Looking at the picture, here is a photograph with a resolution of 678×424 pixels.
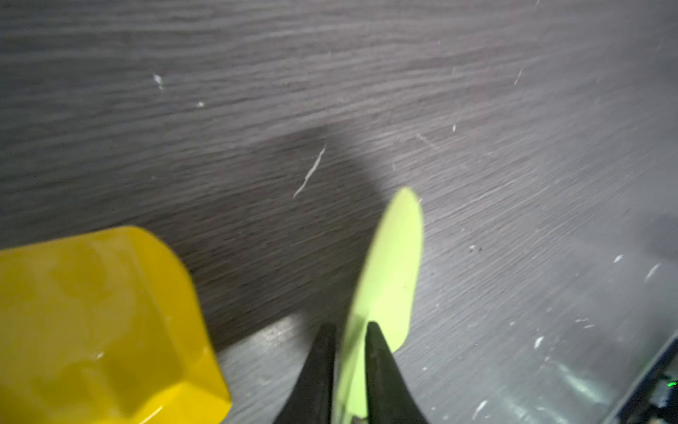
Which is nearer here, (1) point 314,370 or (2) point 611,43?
(1) point 314,370

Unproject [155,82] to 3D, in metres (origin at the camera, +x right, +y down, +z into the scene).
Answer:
(-0.059, -0.035, 0.073)

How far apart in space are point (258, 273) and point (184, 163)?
4.6 cm

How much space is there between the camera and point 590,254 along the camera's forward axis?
0.217m

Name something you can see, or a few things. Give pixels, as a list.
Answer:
- light green shovel (392,263)
- yellow shovel (99,323)

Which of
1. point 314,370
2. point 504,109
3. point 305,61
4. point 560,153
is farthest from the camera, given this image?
point 560,153

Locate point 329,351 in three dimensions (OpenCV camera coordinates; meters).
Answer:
(-0.005, 0.045, 0.078)

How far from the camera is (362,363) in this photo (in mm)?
92

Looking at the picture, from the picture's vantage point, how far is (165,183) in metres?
0.078

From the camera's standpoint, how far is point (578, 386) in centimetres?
25.2

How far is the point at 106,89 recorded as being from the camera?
2.71 inches

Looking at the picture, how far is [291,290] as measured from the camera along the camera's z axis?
102mm

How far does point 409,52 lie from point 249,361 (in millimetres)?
144

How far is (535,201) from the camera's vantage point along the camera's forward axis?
0.546 ft

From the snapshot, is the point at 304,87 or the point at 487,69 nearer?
the point at 304,87

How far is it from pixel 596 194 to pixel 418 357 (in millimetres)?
206

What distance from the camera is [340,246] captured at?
108 millimetres

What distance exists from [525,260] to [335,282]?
15.0cm
